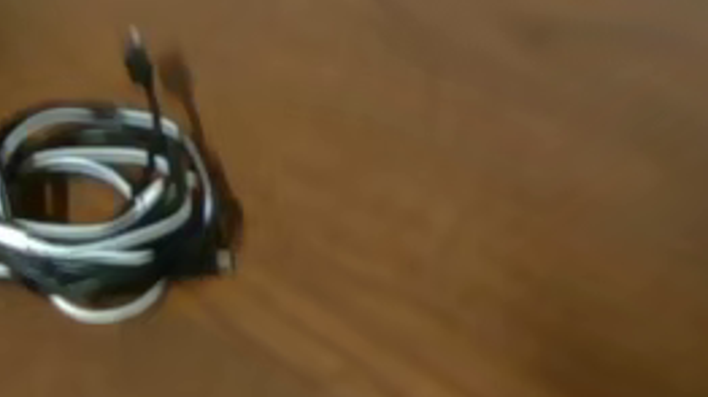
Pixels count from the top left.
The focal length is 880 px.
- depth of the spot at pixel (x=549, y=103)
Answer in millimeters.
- Approximately 476 mm.
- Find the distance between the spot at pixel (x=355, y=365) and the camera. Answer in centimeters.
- I'd say 39.1 cm.
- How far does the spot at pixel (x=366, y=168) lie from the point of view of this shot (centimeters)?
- The spot at pixel (x=366, y=168) sits about 45.2 cm away.
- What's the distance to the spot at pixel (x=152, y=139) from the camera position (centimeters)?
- The camera is 42.8 cm from the spot at pixel (x=152, y=139).
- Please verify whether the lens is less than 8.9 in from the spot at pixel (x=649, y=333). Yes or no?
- no
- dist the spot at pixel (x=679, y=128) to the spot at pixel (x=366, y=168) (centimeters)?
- Around 17.0 cm.
